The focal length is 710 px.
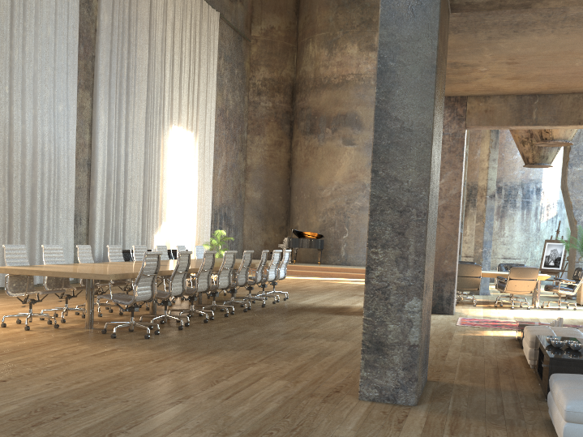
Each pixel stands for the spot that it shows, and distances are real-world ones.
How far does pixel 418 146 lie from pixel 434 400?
1.99m

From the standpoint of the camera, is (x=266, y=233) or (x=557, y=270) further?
(x=266, y=233)

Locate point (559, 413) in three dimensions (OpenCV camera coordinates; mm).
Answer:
(1695, 1240, 4529)

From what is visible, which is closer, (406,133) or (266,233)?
(406,133)

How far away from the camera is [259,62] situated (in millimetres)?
28541

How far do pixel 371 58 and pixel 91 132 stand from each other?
1326 centimetres

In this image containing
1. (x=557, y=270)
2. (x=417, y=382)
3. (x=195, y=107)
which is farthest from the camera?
(x=195, y=107)

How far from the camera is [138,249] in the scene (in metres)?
12.1

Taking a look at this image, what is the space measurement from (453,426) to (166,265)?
659 cm

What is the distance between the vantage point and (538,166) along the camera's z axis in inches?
853

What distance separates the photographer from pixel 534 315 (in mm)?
13480

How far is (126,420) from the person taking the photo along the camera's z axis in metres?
4.51

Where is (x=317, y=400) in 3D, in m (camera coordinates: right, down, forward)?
(0.20, 1.40, 5.42)

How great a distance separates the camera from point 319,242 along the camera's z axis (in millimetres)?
25949

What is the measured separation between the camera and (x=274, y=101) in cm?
2880

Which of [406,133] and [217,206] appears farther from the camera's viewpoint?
[217,206]

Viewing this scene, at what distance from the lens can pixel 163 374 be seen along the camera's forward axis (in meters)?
6.08

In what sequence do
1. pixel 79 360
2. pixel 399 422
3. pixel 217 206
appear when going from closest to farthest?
pixel 399 422, pixel 79 360, pixel 217 206

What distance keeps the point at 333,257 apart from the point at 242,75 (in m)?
7.68

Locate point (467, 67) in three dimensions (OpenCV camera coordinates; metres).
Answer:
(2.57, -2.19, 10.95)

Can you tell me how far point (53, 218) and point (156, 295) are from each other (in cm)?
707

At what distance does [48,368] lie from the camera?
20.0 ft

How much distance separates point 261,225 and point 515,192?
31.1 feet
